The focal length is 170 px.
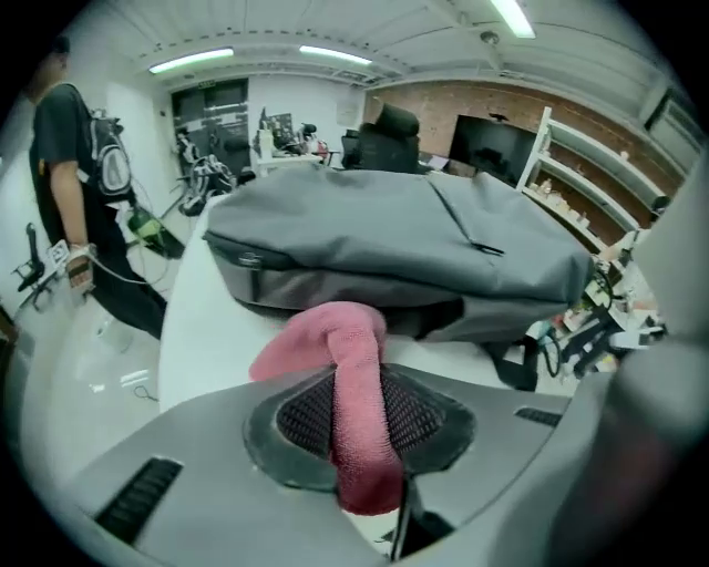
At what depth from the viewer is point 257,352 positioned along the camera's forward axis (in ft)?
0.505

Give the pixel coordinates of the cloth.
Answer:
(357, 411)

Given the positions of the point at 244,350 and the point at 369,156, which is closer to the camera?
the point at 244,350

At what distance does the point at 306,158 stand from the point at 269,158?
13.77 inches

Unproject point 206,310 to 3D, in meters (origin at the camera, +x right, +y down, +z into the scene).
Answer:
(-0.194, 0.034, 0.174)

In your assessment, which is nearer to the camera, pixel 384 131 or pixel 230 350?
pixel 230 350

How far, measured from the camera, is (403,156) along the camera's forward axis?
2.627 ft

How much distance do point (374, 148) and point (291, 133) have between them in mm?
1101

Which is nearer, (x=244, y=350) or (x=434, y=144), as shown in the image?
(x=244, y=350)

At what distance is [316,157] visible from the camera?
1.438 metres

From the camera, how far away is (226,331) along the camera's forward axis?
0.163m

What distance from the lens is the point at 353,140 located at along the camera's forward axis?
2.813 metres

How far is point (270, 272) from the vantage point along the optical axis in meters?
0.149

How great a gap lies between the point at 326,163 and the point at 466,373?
10.474ft

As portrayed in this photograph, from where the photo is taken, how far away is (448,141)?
7.397 ft

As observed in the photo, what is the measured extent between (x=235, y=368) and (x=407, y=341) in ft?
0.628

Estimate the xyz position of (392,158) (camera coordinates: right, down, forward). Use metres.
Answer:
(0.195, -0.667, 0.757)

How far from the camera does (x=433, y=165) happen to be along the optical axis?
2.427 meters

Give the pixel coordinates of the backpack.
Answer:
(410,234)
